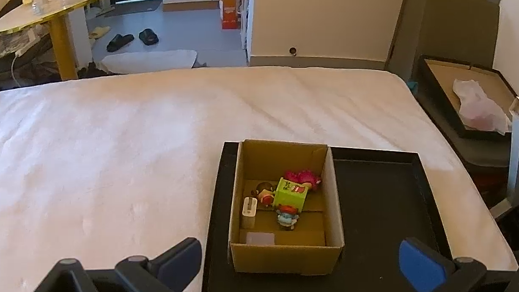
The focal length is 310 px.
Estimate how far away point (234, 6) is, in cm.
215.0
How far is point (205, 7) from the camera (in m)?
2.600
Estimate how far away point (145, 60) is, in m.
1.789
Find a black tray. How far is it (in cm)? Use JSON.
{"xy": [388, 205], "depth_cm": 58.9}
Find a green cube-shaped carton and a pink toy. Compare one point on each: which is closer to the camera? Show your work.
Green cube-shaped carton: at (289, 194), depth ≈ 50.1 cm
Pink toy: at (308, 178), depth ≈ 55.6 cm
Compare the depths: 50.1 < 55.6
Answer: green cube-shaped carton
